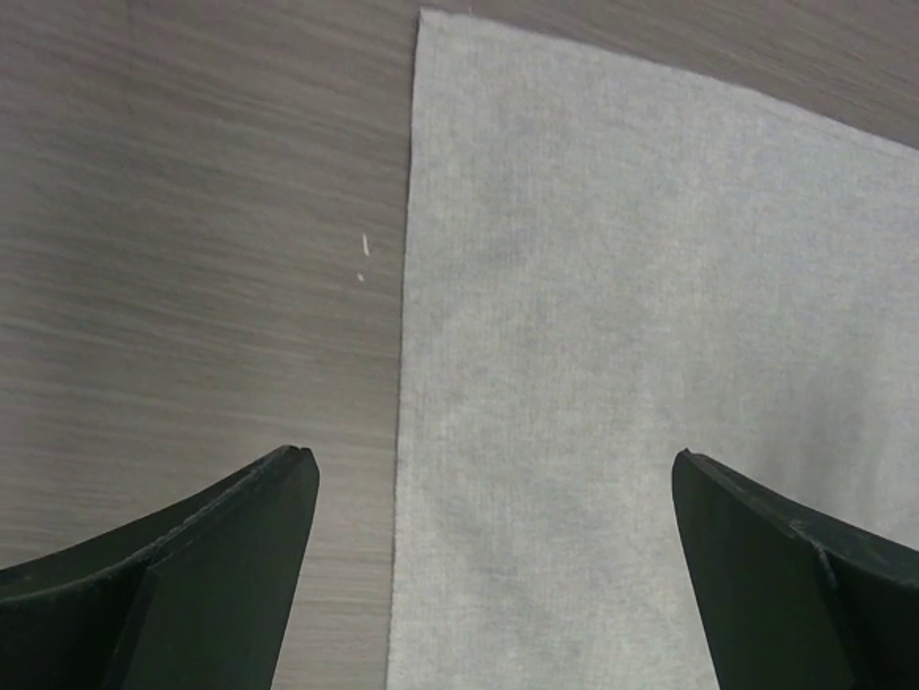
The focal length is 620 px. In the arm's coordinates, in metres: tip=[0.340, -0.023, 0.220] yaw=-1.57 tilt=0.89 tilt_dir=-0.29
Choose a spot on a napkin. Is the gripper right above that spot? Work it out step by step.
Napkin: at (682, 364)
Spot straight below the gripper: (370, 402)
Gap right in the picture ≈ 0.203 m
Gap up in the picture ≈ 0.021 m
Picture right, in the arm's axes = (cos(yaw), sin(yaw)) = (cos(-1.57), sin(-1.57)) = (0.001, -1.000)
Picture up, in the arm's axes = (-sin(yaw), cos(yaw)) = (1.000, 0.001)
Move = gap right × picture right + gap up × picture up = 0.203 × (0.001, -1.000) + 0.021 × (1.000, 0.001) = (0.021, -0.203) m
New position = tip + move = (0.340, -0.023) + (0.021, -0.203) = (0.361, -0.226) m
Distance to move = √(0.021² + (-0.203)²) = 0.204 m
Lined up (within 0.02 m)? 0.204 ≥ 0.02, so no
